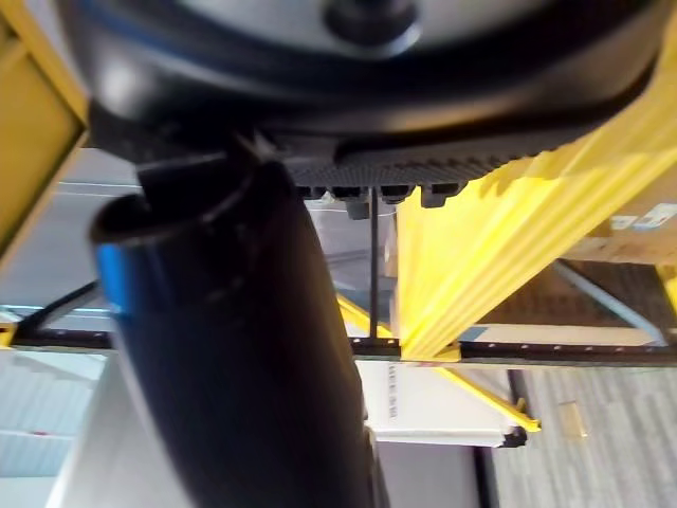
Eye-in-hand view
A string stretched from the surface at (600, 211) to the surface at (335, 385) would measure 13.2cm.
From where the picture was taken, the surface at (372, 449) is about 8.8cm away.
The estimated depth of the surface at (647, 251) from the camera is 52.8cm.
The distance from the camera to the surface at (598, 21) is 4.3cm.
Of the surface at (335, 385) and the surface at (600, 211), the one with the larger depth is the surface at (600, 211).
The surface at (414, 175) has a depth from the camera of 7.7cm.
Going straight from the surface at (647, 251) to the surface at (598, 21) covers 67.2cm.
